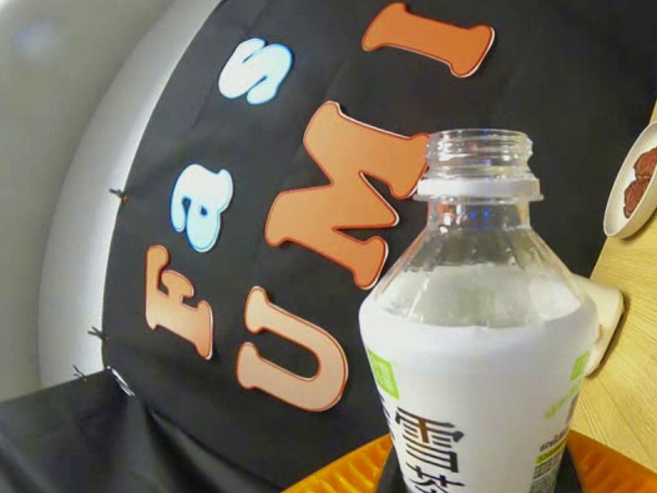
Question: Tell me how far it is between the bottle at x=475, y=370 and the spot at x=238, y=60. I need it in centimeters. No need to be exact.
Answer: 109 centimeters

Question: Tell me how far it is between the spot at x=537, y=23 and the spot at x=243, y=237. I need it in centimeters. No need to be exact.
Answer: 80 centimeters

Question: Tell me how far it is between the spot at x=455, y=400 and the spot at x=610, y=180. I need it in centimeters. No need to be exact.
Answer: 68 centimeters

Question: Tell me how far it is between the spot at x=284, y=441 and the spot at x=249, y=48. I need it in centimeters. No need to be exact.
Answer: 109 centimeters

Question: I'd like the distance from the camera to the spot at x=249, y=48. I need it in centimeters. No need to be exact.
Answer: 94 centimeters

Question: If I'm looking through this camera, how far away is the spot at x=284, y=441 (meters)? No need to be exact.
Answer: 0.87 meters

